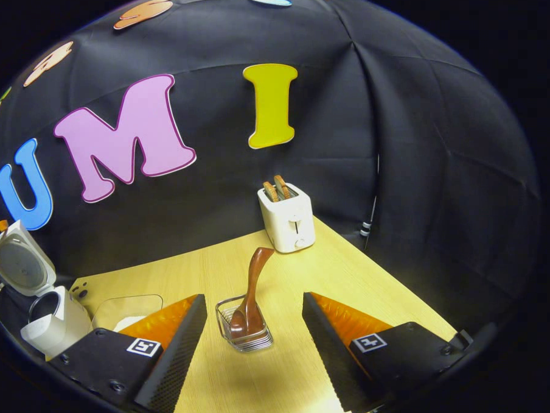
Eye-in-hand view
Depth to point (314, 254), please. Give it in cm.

51.5cm

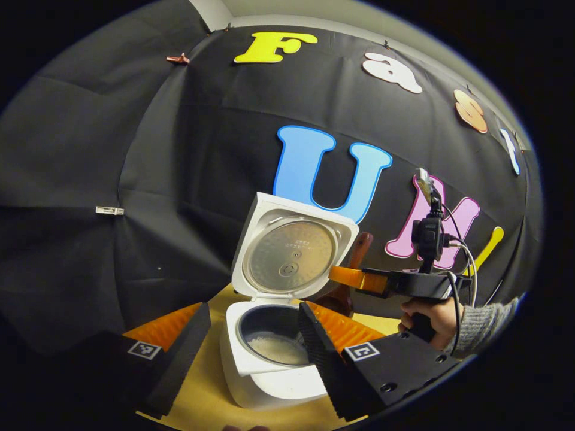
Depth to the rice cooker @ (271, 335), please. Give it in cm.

39.4cm

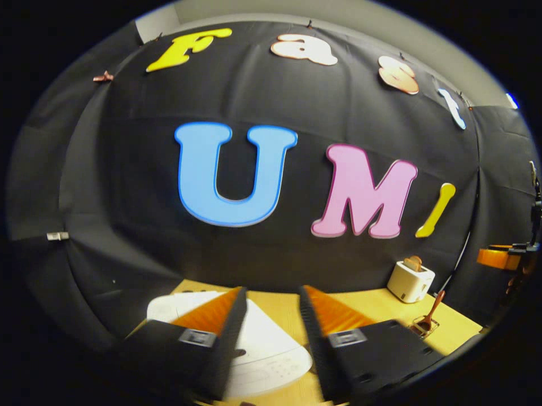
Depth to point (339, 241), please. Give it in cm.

52.9cm

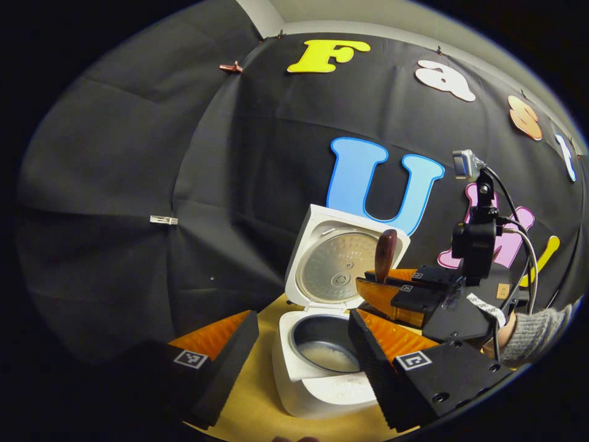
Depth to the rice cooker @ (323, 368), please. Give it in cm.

23.2cm

